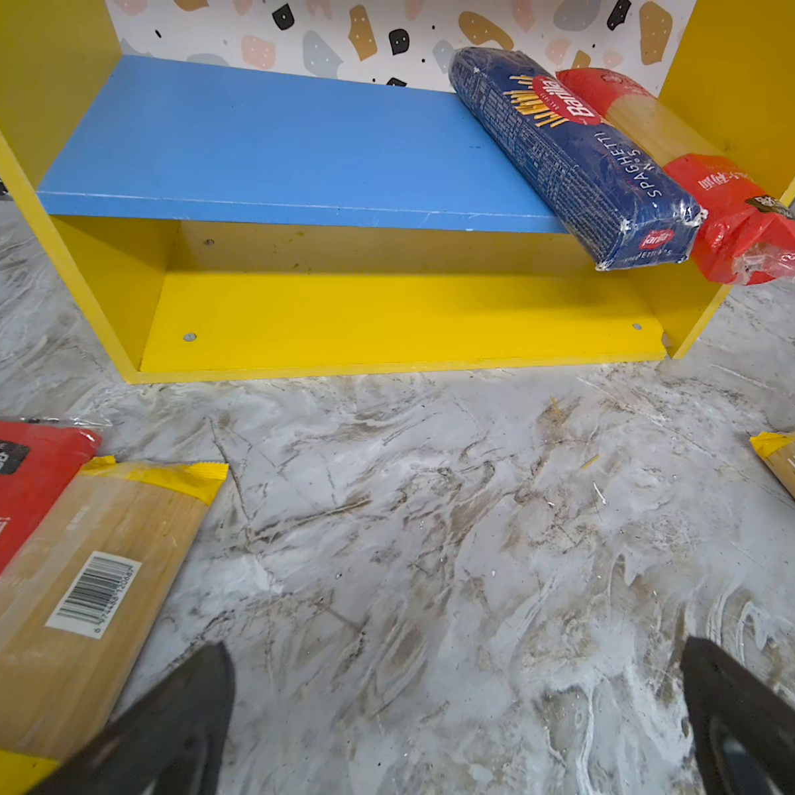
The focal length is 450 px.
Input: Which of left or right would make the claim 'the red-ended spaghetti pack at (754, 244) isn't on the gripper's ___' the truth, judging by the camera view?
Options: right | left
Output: left
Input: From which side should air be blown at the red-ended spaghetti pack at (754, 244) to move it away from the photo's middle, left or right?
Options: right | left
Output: left
